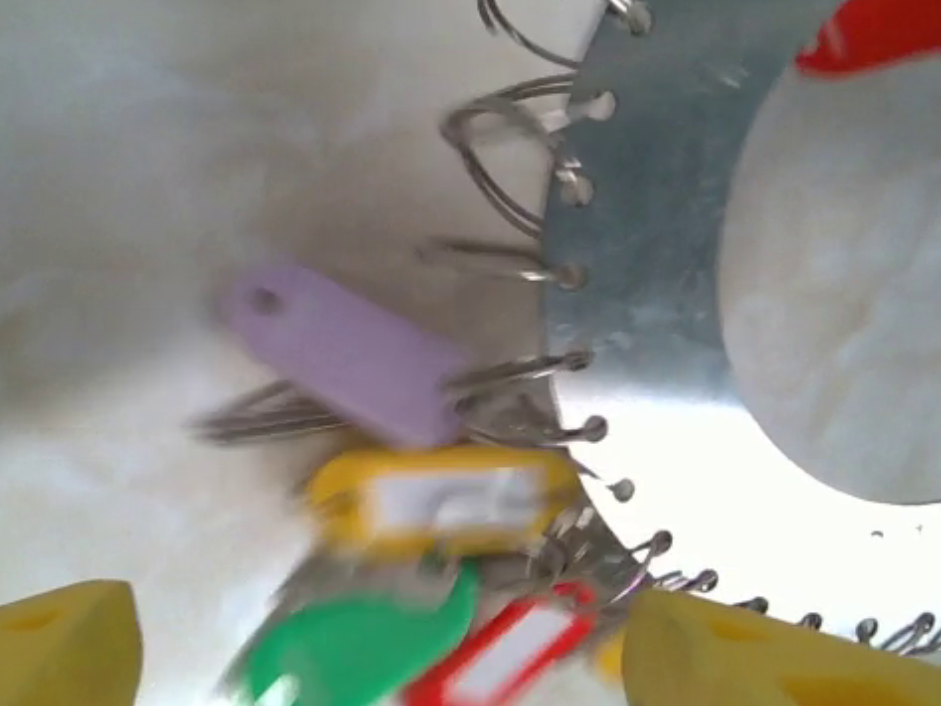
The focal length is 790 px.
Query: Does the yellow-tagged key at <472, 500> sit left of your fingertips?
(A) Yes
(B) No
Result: B
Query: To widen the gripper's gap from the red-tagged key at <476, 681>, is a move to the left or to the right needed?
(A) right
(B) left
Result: B
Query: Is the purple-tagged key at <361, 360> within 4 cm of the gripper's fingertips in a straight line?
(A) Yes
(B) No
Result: B
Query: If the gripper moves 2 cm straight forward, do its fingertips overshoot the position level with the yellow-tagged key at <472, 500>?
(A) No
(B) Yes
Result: A
